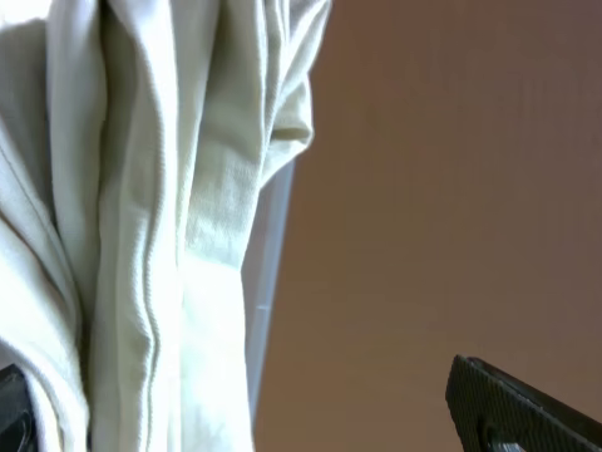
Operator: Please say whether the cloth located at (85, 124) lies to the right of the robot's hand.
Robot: no
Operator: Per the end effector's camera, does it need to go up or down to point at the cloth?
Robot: up
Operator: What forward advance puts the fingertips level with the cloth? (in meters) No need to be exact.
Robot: about 0.04 meters
